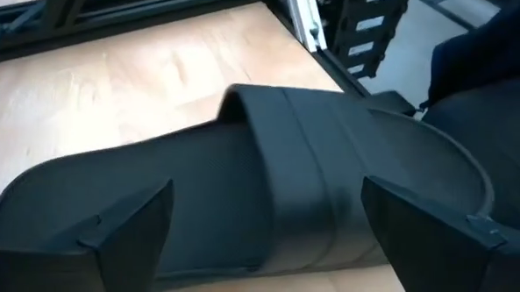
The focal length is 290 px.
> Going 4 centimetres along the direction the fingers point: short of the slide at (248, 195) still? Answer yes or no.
no
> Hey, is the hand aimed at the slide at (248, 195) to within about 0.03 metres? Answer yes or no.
yes
